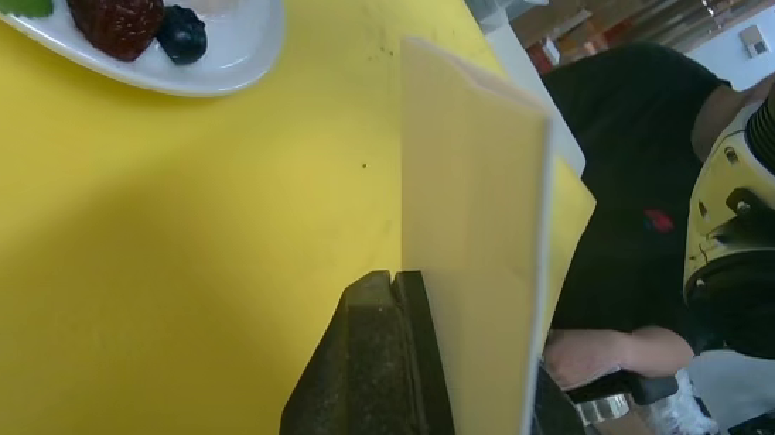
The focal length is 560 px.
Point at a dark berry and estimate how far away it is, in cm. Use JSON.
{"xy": [183, 31], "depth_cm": 12.5}
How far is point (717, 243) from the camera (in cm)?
20.4
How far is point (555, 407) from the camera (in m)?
0.063
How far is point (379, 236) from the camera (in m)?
0.179
